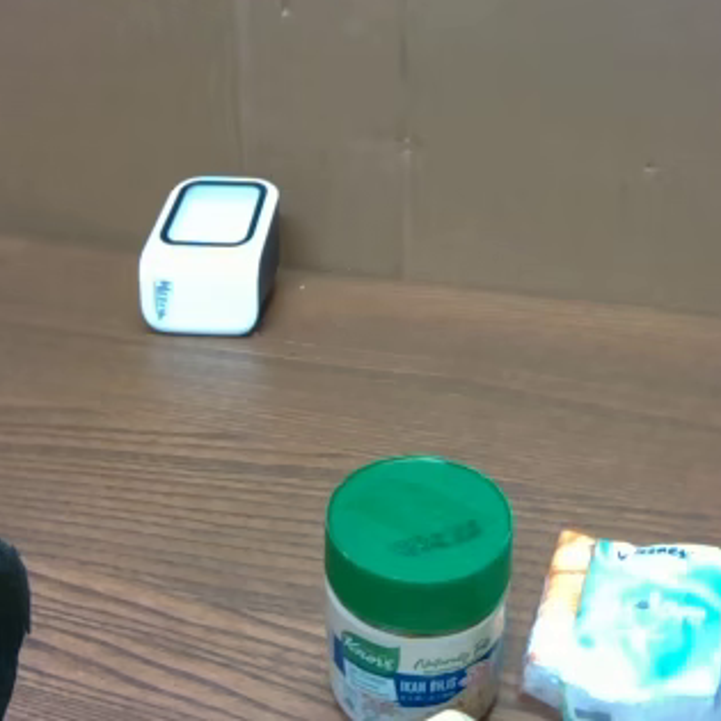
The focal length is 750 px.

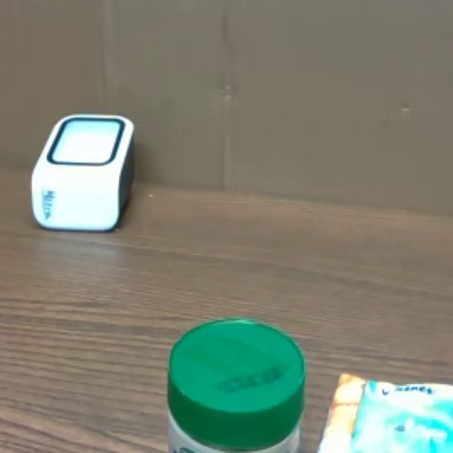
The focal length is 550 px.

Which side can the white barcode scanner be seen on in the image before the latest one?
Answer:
left
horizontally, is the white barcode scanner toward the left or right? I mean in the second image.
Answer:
left
